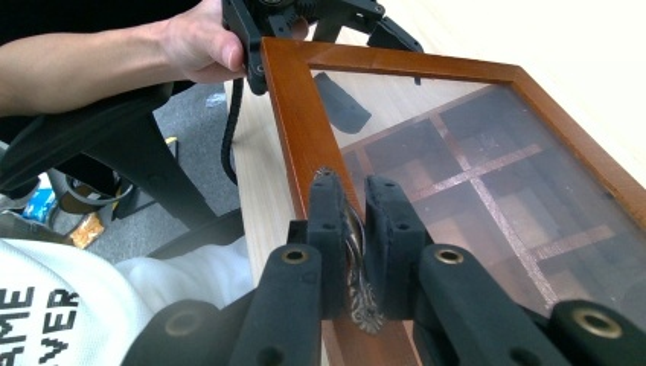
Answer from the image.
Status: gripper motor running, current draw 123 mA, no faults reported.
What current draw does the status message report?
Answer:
123 mA
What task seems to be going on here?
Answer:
Handling a compartment box by its clasp
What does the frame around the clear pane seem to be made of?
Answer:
Reddish-brown wood
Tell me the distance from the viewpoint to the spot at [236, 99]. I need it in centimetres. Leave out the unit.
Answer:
40
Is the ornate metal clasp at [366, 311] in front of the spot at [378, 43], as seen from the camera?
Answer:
Yes
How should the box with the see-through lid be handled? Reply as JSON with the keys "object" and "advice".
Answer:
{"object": "box with see-through lid", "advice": "Hold it by the frame, move the lid slowly and avoid pressing on the clear pane."}
